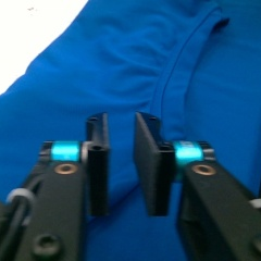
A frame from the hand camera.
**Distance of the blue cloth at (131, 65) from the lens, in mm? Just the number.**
187

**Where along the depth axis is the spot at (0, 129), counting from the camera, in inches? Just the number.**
5.8

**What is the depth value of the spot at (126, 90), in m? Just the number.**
0.175

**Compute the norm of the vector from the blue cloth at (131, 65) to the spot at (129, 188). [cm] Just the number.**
10.5

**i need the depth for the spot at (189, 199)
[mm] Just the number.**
73

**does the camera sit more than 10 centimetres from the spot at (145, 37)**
yes

